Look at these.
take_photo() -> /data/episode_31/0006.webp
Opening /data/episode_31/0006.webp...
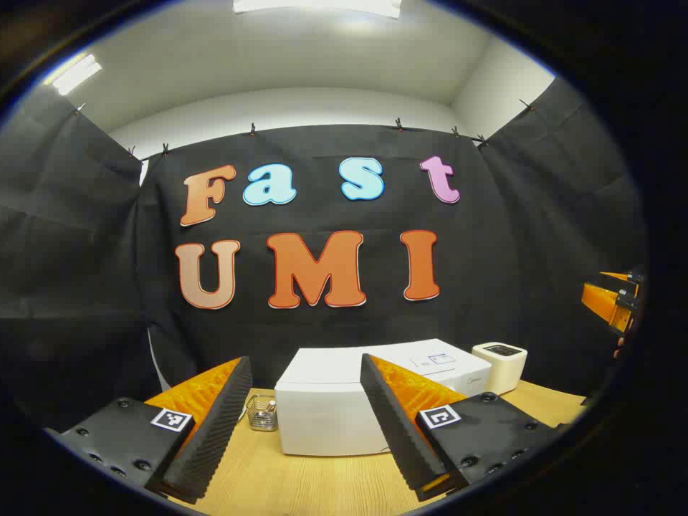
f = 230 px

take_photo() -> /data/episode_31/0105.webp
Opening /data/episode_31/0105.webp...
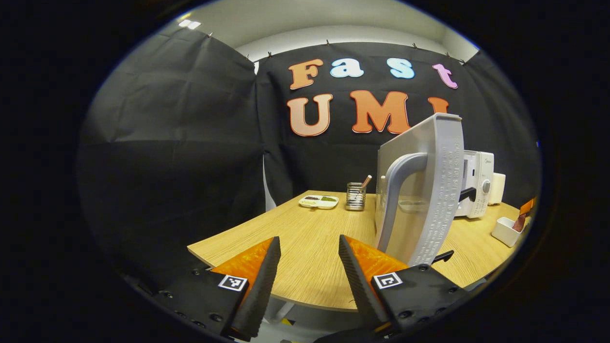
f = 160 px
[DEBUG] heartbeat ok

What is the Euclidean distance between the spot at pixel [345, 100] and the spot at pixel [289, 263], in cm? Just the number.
99.6
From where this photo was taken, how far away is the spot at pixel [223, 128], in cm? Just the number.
75.5
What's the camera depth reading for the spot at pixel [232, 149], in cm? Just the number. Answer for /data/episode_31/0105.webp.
81.2
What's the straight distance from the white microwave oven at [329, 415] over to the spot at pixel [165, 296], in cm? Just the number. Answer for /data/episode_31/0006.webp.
92.6
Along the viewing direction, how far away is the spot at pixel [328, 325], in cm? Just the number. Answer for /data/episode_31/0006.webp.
81.2
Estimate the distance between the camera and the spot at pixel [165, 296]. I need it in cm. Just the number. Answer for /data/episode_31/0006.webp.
79.0
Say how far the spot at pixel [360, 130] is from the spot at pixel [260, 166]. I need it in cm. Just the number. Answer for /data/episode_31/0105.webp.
72.0
